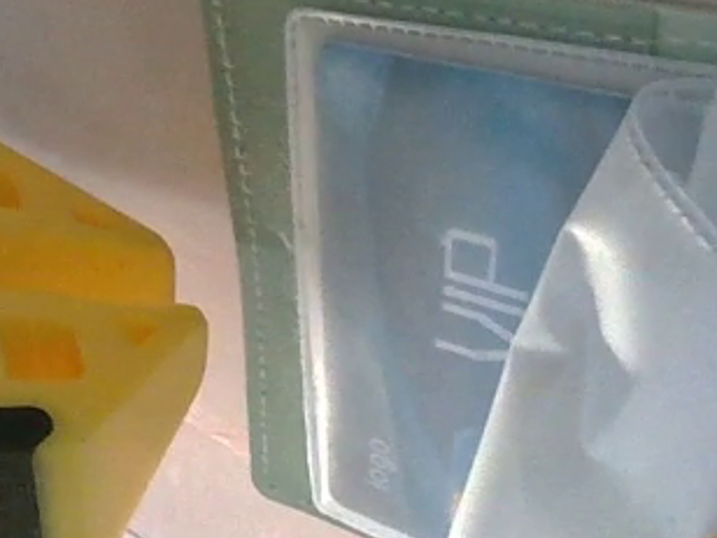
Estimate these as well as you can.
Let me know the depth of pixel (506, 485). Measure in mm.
109 mm

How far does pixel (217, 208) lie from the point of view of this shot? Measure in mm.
150 mm

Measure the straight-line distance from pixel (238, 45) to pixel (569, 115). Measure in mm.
48 mm

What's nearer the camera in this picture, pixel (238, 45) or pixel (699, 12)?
Pixel (699, 12)

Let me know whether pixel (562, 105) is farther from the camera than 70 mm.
Yep

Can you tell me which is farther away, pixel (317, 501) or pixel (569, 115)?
Pixel (317, 501)

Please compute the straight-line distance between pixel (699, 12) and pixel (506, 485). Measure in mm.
56 mm

